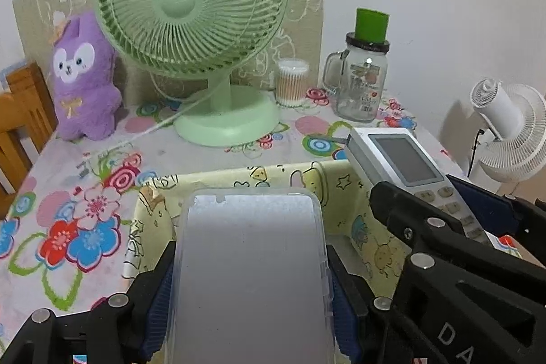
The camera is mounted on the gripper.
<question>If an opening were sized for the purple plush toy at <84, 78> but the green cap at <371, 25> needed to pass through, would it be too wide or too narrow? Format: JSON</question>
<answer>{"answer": "too wide"}</answer>
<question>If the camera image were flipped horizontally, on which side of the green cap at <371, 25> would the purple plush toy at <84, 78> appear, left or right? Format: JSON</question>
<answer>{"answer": "right"}</answer>
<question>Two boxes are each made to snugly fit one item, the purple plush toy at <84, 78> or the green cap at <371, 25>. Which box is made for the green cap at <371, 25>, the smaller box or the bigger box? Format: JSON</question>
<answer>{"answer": "the smaller box"}</answer>
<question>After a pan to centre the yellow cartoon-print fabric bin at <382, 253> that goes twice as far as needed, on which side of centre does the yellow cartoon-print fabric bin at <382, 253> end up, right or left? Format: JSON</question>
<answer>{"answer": "left"}</answer>
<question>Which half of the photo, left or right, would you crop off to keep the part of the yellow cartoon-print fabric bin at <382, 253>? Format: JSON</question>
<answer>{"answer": "left"}</answer>
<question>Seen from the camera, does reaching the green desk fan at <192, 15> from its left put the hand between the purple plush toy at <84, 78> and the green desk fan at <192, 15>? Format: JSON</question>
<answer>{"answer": "yes"}</answer>
